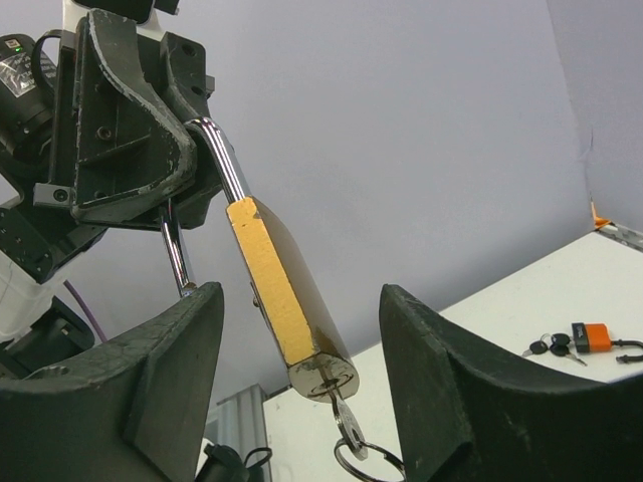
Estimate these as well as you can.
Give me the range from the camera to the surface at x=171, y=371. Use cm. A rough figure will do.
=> The depth is 9 cm.
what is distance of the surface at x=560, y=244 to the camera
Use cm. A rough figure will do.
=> About 88 cm.
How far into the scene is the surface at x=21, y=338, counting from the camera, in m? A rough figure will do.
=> 0.46 m from the camera.
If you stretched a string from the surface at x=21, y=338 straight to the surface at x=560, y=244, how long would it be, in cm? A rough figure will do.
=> I'd say 92 cm.
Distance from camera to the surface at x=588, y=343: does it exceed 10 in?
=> yes
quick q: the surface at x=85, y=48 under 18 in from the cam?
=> yes
